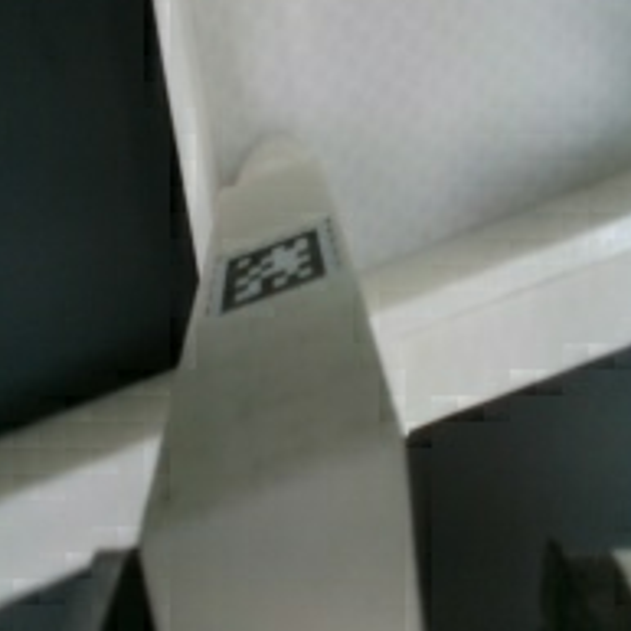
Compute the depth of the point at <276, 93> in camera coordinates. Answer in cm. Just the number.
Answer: 17.7
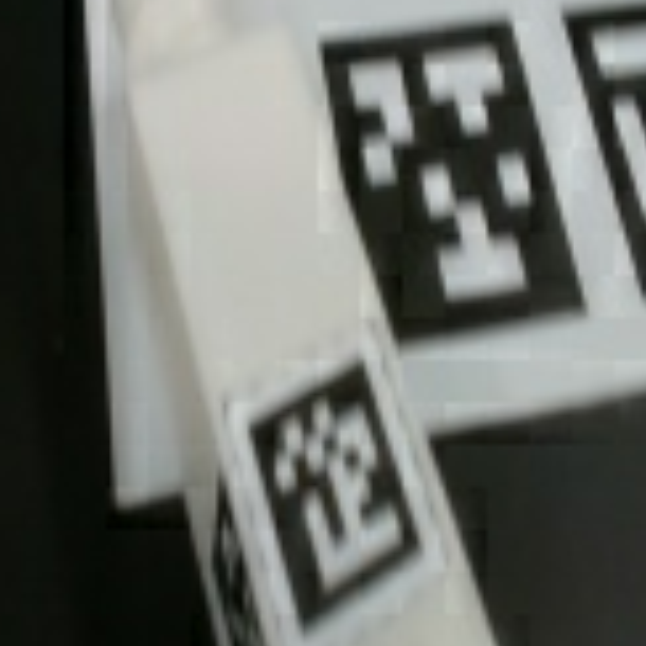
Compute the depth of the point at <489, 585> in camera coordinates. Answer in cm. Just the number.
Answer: 15.5
